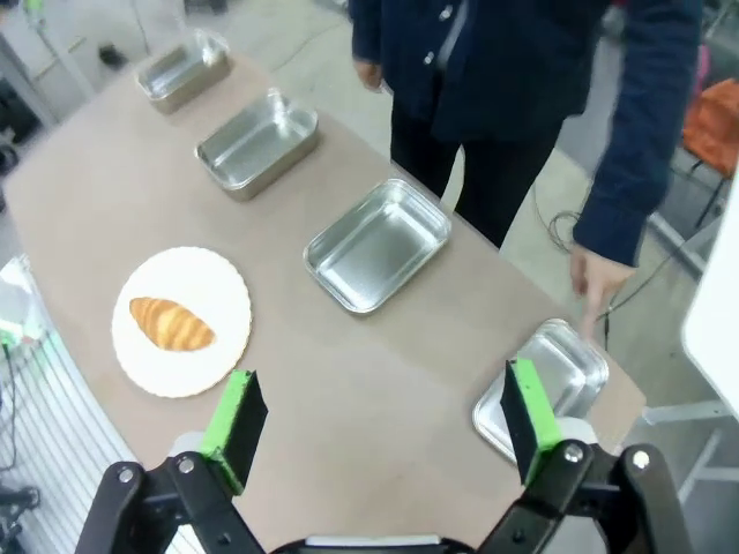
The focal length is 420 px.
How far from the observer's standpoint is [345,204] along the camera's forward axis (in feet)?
2.05

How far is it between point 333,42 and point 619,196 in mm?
2031

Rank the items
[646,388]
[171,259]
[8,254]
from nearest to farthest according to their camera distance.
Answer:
[171,259] < [8,254] < [646,388]

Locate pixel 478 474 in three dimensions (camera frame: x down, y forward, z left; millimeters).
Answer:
(247, 495, -142)

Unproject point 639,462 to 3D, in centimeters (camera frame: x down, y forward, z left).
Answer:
(4.1, 7.6, -6.2)

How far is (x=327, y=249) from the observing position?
1.895 ft

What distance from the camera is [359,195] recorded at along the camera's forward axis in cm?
63.0

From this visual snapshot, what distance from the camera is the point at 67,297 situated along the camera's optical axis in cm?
57.3

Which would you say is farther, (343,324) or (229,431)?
(343,324)

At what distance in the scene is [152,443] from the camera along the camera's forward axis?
50.6 cm

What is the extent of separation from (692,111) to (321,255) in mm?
1697

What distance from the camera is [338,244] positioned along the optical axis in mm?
591

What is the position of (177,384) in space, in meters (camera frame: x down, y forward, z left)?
(0.137, 0.522, 0.265)

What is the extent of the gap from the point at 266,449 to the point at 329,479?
0.09 meters

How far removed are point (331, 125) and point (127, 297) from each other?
1.429ft

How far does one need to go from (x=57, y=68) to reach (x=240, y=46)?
54.97 inches

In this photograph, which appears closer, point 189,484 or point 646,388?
point 189,484

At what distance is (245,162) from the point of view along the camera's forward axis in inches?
25.43

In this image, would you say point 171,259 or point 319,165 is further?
point 319,165

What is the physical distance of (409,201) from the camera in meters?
0.58

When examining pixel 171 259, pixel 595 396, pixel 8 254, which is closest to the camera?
pixel 595 396

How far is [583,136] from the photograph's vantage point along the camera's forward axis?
1761 mm

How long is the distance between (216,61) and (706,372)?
3.466 ft
